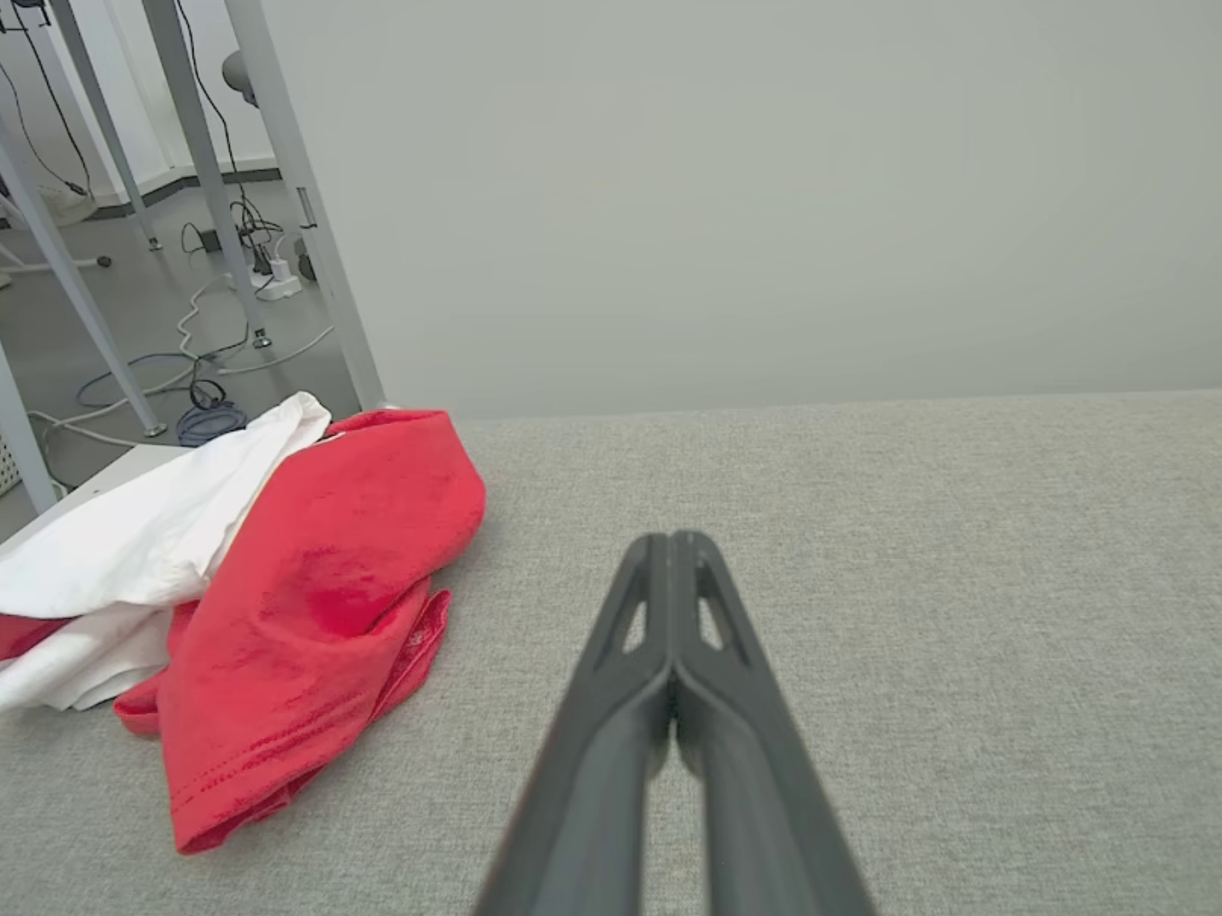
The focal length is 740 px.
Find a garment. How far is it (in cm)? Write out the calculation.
Location: (315, 624)
Opposite edges: (173, 819), (453, 432)
Apparent span = sqrt((453 - 173)^2 + (819 - 432)^2) = 478 px
True span ≈ 18.6 cm
Distance from the camera = focal length * true span / apparent span = 740 * 18.6 / 478 = 28.8 cm
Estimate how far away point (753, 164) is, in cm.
58.4
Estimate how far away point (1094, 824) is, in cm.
22.3
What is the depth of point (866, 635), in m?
0.29
